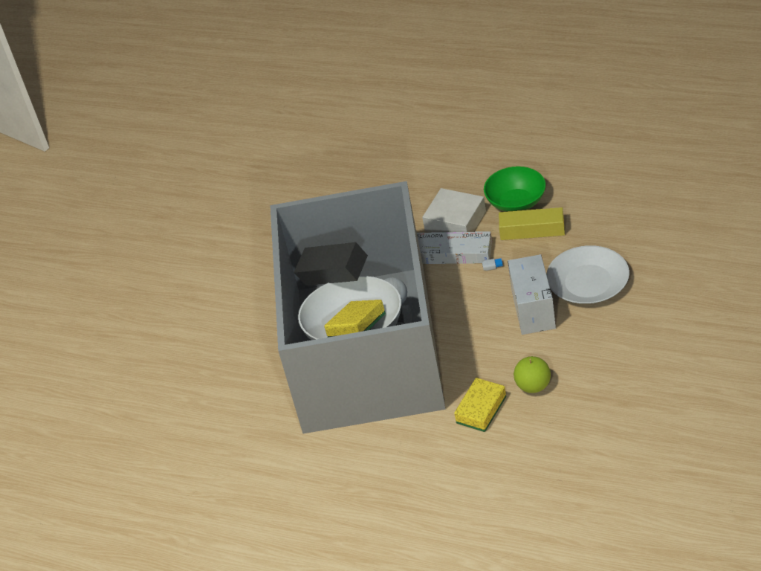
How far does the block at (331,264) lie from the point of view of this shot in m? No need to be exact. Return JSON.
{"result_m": 2.8}
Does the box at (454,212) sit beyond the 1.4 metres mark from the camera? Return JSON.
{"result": true}
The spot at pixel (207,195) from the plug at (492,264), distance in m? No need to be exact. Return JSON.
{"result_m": 0.7}
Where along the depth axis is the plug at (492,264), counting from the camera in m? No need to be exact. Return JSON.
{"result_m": 3.0}
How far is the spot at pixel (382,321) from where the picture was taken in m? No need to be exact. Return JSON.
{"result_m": 2.8}
